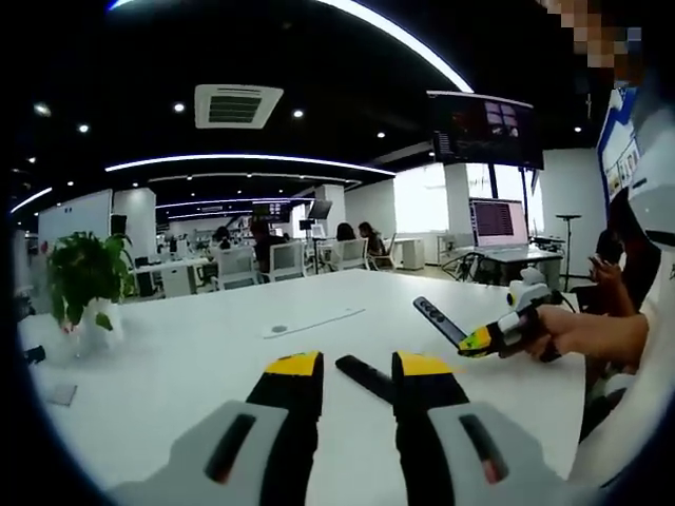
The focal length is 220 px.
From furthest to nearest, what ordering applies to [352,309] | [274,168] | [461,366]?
[274,168] > [352,309] > [461,366]

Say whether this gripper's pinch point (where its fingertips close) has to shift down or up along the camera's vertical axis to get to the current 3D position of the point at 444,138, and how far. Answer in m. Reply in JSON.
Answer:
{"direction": "up", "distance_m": 0.555}

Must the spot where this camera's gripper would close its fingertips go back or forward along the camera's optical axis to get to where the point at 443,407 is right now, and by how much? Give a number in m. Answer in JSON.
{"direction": "back", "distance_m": 0.068}

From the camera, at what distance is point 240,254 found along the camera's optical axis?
2.408 metres

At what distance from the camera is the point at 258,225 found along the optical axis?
2.632m

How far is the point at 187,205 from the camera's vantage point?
4932 millimetres

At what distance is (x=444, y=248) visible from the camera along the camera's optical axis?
4623 mm

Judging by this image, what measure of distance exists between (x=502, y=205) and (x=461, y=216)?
3.887m

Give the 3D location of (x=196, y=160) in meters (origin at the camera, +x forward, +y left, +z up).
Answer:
(3.459, 3.304, 2.003)

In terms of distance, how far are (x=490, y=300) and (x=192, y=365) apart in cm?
77.4

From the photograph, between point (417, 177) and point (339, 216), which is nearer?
point (417, 177)

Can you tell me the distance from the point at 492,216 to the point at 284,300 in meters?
0.940

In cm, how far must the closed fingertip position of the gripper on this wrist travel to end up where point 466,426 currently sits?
8.8

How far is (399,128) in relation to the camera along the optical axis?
3.458 m

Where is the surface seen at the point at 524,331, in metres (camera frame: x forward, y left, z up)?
(0.216, -0.225, -0.099)

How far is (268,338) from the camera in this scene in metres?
0.444

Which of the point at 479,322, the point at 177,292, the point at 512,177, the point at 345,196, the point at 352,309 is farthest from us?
the point at 345,196

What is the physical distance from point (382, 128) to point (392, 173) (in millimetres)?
2067

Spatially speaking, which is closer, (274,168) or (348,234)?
(348,234)

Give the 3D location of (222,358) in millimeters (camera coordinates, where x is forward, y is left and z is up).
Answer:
(339, 256, -198)

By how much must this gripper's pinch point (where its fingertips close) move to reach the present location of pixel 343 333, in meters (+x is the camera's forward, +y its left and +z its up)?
(0.347, 0.022, -0.121)

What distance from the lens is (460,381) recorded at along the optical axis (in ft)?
0.859

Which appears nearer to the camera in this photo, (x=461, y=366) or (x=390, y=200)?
(x=461, y=366)

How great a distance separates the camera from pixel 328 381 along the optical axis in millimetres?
299

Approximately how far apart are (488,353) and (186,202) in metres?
7.073

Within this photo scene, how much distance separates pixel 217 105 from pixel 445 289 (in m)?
2.665

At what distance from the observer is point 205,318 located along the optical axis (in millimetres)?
538
